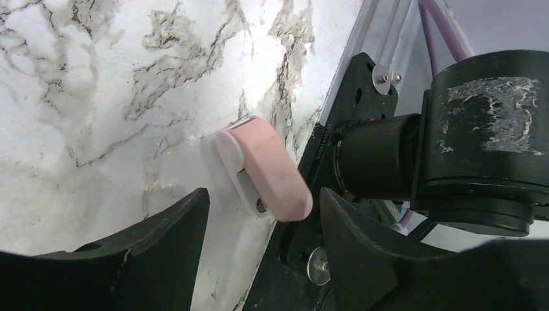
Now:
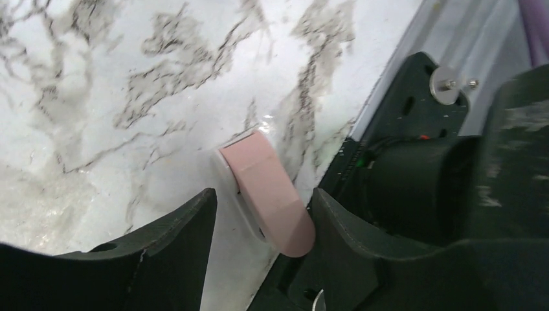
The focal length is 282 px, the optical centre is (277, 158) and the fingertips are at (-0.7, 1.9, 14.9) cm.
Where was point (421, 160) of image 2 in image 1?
[383, 133]
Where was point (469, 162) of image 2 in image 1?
[417, 131]
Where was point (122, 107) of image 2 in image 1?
[129, 100]
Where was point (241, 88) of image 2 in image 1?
[232, 81]
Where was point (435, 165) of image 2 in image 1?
[395, 136]
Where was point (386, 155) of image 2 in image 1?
[351, 135]
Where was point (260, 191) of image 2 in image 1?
[267, 165]
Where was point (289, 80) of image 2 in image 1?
[270, 74]
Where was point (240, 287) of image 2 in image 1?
[246, 260]
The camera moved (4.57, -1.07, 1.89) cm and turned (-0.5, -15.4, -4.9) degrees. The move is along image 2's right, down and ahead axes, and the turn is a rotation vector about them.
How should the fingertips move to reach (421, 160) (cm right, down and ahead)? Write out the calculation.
Same point in image 1: (383, 133)
Lens distortion: small
With the camera's turn undone = (383, 133) rotated by (0.5, 15.4, 4.9) degrees = (484, 141)
Shift in x = 484 − 421 = 63 px
Pixels from centre = 484 − 277 = 207 px
Depth = (focal length × move right − pixels from centre × move ahead) / shift = (282 × 4.57 − 207 × 1.89) / 63 = (1288.74 − 391.23) / 63 = 897.51 / 63 = 14.2 cm
Right of the camera = (x − centre x) × depth / focal length = (421 − 277) × 14.2 / 282 = 7.3 cm
Down from the camera = (y − centre y) × depth / focal length = (160 − 158) × 14.2 / 282 = 0.1 cm
From the fingertips = (right, down, depth) − fingertips = (7.3, 0.1, 14.2) − (-0.7, 1.9, 14.9) = (8.0, -1.8, -0.7) cm
Between the fingers? no
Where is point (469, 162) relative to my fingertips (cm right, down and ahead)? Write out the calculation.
Same point in image 1: (417, 131)
Lens distortion: small
With the camera's turn undone = (417, 131) rotated by (0.5, 15.4, 4.9) degrees = (532, 141)
Shift in x = 532 − 469 = 63 px
Pixels from centre = 532 − 277 = 255 px
Depth = (focal length × move right − pixels from centre × move ahead) / shift = (282 × 4.57 − 255 × 1.89) / 63 = (1288.74 − 481.95) / 63 = 806.79 / 63 = 12.8 cm
Right of the camera ≈ 8.9 cm
Down from the camera ≈ 0.2 cm
From the fingertips = (right, down, depth) − fingertips = (8.9, 0.2, 12.8) − (-0.7, 1.9, 14.9) = (9.6, -1.7, -2.1) cm
Between the fingers? no
